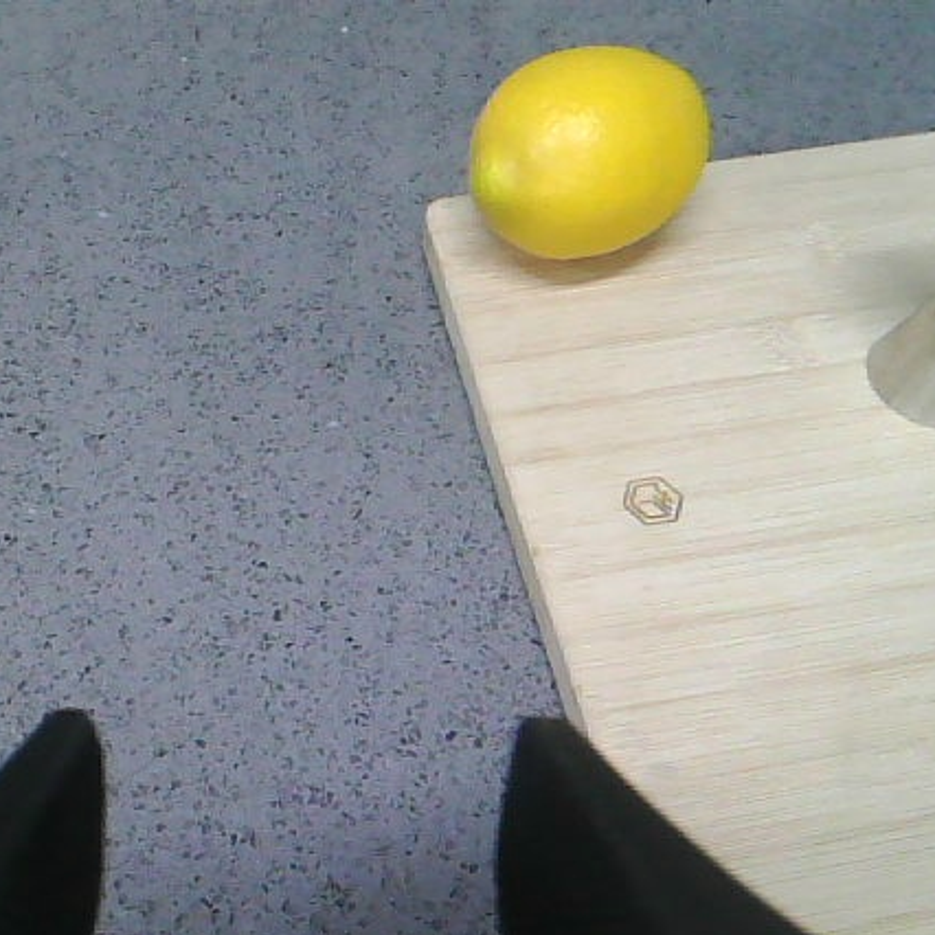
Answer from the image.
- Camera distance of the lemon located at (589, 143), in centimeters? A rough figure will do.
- approx. 33 centimeters
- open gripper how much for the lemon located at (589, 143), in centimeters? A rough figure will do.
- approx. 7 centimeters
